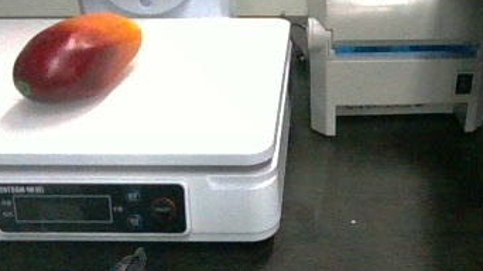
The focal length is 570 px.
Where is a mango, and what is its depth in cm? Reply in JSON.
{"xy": [76, 54], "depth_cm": 40.6}
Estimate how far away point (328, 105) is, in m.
0.55
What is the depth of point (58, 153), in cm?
37.0
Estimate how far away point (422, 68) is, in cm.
52.8
